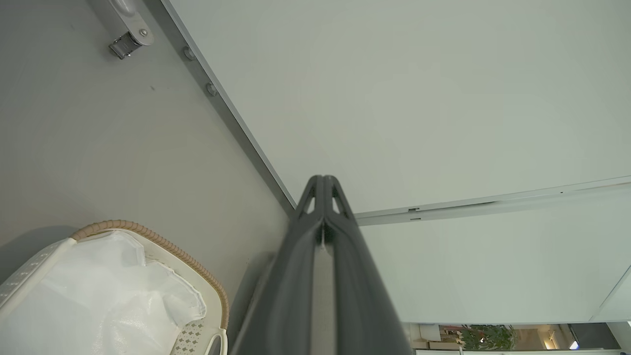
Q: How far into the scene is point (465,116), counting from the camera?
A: 56.8 cm.
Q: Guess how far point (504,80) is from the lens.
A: 49.7 cm.
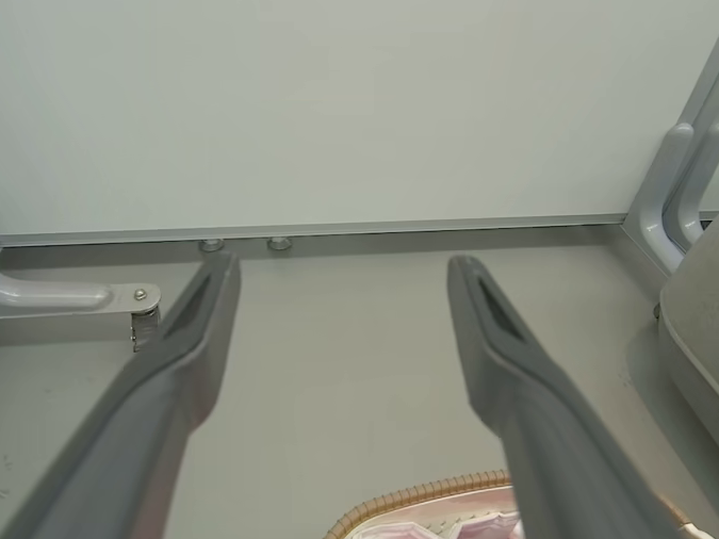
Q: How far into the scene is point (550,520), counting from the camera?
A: 6.5 cm.
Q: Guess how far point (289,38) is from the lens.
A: 55.3 cm.
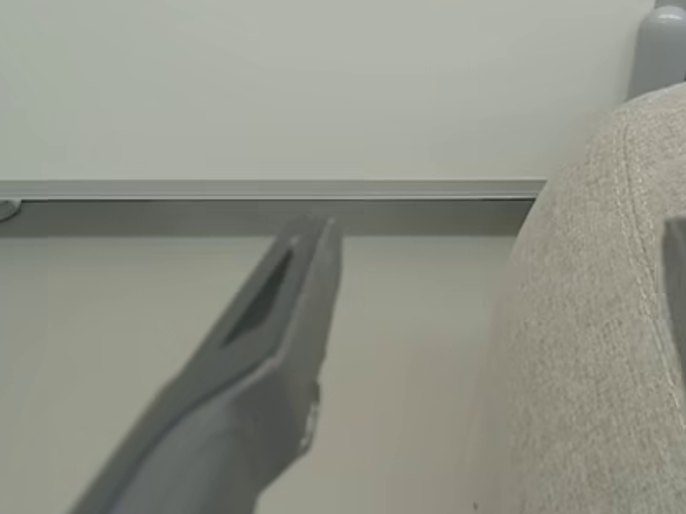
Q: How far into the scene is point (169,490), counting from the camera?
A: 7.5 cm.
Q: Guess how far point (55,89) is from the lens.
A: 62.0 cm.
